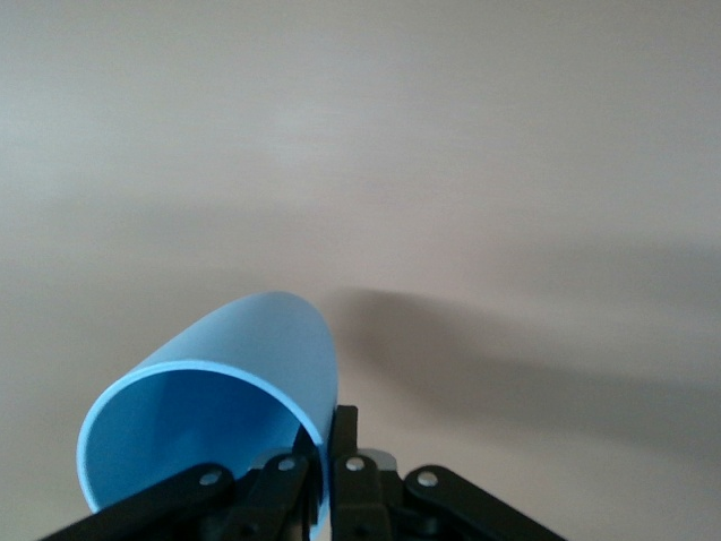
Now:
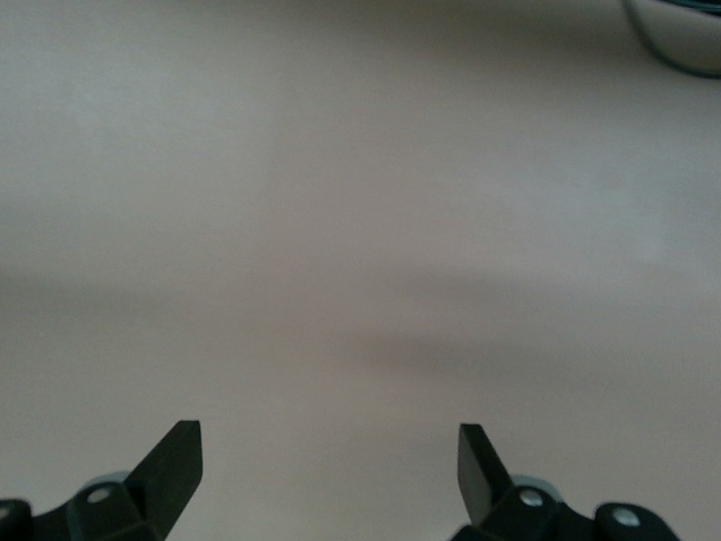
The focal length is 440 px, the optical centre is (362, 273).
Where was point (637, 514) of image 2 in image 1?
on the gripper
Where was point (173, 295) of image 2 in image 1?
[427, 430]
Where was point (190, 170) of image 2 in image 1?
[459, 215]
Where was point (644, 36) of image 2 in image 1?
out of view
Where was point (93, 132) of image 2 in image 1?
[301, 168]
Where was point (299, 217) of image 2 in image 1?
[686, 297]
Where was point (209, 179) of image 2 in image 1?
[494, 229]
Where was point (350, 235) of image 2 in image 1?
out of view
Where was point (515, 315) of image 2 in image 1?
out of view
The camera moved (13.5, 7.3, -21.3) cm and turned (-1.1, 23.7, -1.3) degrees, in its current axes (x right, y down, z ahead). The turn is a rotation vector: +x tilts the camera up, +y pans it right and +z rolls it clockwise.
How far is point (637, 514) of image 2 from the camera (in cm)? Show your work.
Same point in image 1: it moves with the camera, so can't triangulate
Depth ≈ 9.4 cm
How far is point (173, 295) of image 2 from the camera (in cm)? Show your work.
Same point in image 1: (427, 430)
Lens distortion: small
Corrected for the turn = (427, 430) rotated by (1.1, -23.7, 1.3) degrees = (238, 424)
Parallax in y = 424 − 295 = 129 px
Pixels from centre = 424 − 273 = 151 px
Depth = (focal length × move down − pixels from centre × move ahead) / parallax = (440 × 7.3 − 151 × (-21.3)) / 129 = (3212 − (-3216.3)) / 129 = 6428.3 / 129 = 49.8 cm
